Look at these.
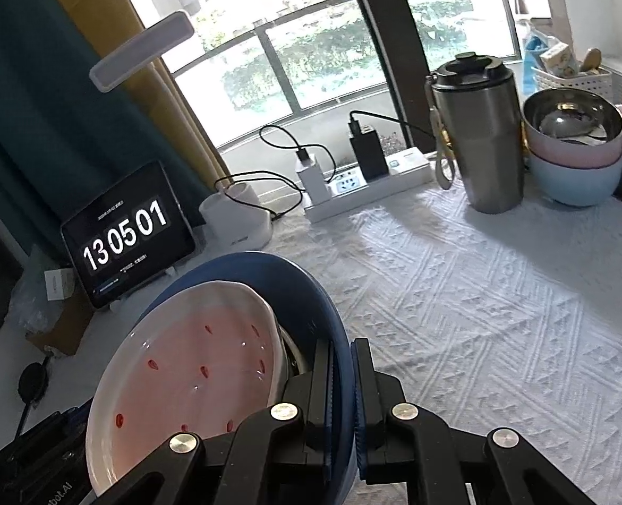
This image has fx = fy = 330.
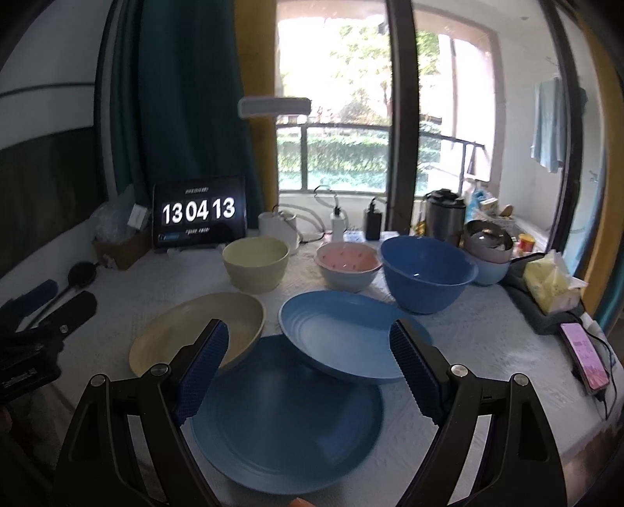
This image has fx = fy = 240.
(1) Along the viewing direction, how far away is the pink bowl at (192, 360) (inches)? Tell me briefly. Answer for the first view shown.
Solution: The depth is 6.7 inches.
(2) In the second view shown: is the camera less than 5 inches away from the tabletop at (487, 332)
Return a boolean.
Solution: false
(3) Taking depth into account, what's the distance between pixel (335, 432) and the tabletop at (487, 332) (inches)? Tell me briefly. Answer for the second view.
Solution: The distance is about 10.9 inches.
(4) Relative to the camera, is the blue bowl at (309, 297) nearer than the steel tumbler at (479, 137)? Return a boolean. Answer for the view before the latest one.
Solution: true
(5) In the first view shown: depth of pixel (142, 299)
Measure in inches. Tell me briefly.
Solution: I'd estimate 19.3 inches.
